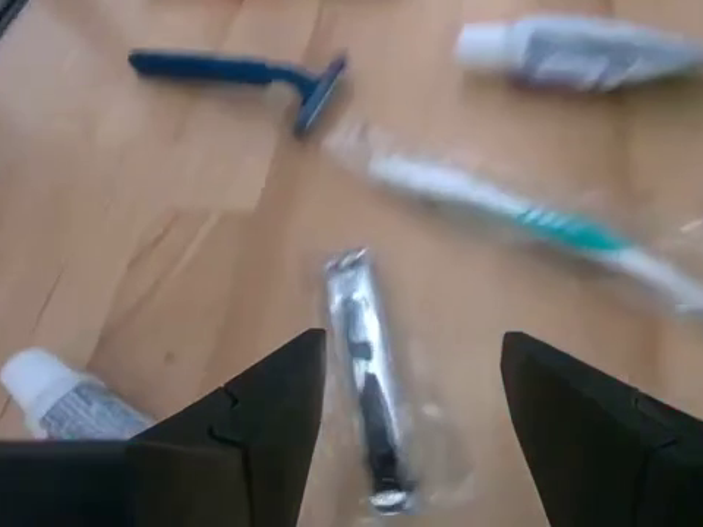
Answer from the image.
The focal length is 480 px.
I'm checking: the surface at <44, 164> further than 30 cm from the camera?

no

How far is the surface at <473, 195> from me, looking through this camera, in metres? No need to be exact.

Maybe 0.16 m.

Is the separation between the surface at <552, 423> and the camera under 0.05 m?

no

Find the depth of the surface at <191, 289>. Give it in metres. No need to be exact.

Maybe 0.18 m.

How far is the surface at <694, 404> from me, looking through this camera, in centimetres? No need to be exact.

12 cm or so.

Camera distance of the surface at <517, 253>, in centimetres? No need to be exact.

16 cm from the camera.

